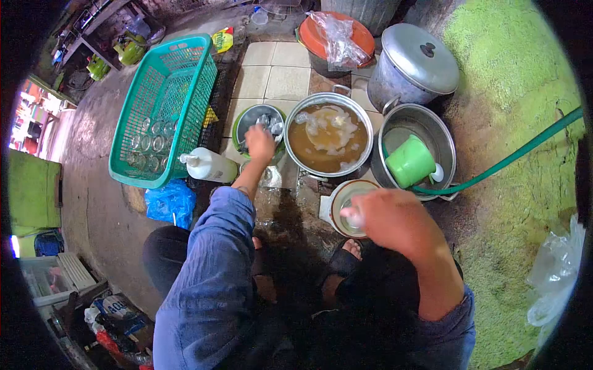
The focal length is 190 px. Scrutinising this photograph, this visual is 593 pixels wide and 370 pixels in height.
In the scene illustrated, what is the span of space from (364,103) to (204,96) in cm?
70.1

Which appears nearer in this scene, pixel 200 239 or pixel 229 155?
pixel 200 239

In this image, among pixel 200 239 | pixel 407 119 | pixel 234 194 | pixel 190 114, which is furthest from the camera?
pixel 407 119

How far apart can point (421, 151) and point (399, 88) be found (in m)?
0.266

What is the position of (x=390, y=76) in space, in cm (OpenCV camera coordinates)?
(31.9, -37.3, 55.2)

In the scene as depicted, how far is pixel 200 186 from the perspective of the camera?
756mm

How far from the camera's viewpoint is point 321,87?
807 mm

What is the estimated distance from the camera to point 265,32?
0.786 m

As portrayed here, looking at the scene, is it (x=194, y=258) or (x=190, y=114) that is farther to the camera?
(x=190, y=114)

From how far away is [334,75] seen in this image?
27.99 inches

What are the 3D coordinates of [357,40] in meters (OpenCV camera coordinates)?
(0.230, -0.569, 0.591)

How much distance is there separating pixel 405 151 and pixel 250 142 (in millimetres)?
457

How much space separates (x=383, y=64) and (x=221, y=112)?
70.3cm

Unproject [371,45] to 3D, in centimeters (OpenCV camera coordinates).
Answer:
(30.0, -57.2, 61.3)

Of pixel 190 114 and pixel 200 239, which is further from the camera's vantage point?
pixel 190 114

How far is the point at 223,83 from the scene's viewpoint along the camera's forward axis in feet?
2.385

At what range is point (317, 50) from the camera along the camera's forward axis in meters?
0.591

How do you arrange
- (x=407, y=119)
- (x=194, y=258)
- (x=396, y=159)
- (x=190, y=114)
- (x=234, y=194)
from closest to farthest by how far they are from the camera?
(x=194, y=258) < (x=234, y=194) < (x=396, y=159) < (x=190, y=114) < (x=407, y=119)

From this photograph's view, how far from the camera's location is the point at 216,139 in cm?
75.6

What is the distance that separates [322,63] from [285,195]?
56.6cm

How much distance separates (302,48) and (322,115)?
49.9 cm

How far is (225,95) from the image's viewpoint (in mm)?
765

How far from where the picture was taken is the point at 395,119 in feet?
2.216
